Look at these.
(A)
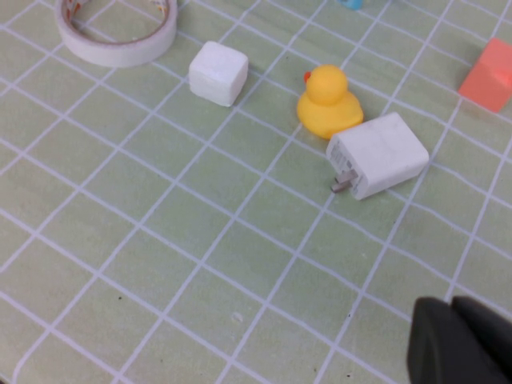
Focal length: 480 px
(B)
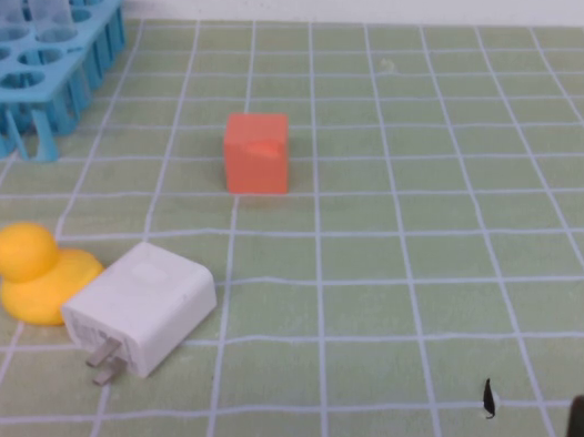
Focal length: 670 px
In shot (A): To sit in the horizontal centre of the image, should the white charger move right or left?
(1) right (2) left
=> 2
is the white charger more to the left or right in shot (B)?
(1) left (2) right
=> 1
